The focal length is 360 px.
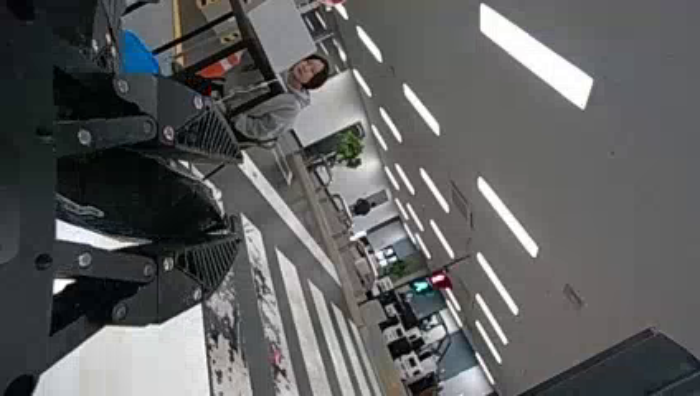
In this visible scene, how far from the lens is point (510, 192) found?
4214mm

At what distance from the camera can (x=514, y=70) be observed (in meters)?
3.108

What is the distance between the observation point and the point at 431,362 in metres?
9.351

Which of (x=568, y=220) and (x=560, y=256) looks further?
(x=560, y=256)

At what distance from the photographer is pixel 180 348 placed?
48.3cm

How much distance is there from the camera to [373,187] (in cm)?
994.4

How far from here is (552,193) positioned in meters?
3.376

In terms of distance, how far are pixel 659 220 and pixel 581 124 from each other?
80.3 centimetres

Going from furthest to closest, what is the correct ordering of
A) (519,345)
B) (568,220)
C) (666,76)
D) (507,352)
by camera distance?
1. (507,352)
2. (519,345)
3. (568,220)
4. (666,76)

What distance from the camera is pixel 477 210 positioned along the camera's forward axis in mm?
5613

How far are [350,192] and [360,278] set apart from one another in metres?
2.492

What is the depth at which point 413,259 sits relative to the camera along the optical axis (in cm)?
1001.6

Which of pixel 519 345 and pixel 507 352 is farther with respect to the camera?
pixel 507 352

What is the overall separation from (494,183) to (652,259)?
7.153 ft

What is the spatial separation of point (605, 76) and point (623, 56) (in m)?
0.194

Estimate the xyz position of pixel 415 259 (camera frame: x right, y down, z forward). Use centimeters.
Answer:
(166.2, 177.5, 1001.0)

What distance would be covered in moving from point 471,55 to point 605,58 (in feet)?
5.590

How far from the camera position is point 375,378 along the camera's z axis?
5.910 meters

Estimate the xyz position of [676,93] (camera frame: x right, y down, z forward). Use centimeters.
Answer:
(164.9, -53.2, 183.2)

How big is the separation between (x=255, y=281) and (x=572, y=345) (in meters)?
4.033

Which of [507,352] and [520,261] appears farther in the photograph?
[507,352]

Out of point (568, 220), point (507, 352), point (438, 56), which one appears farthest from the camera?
point (507, 352)

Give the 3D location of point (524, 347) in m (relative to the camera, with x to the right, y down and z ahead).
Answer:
(3.063, 2.750, 6.472)
